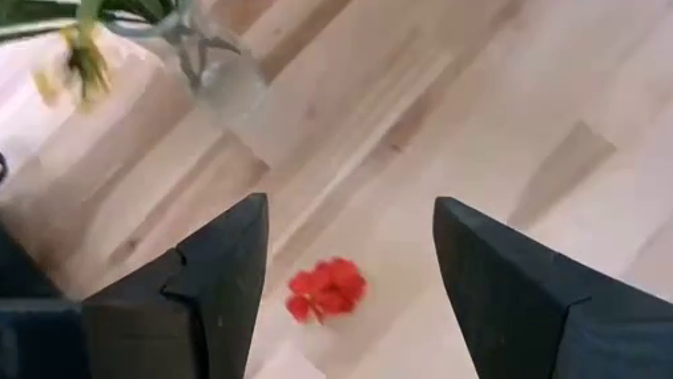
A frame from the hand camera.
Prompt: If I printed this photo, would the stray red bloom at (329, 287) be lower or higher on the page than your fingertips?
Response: Lower

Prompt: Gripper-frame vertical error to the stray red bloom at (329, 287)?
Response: 5.2in down

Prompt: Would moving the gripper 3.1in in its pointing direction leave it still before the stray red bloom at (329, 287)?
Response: Yes

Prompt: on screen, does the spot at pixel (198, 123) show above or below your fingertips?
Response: Above

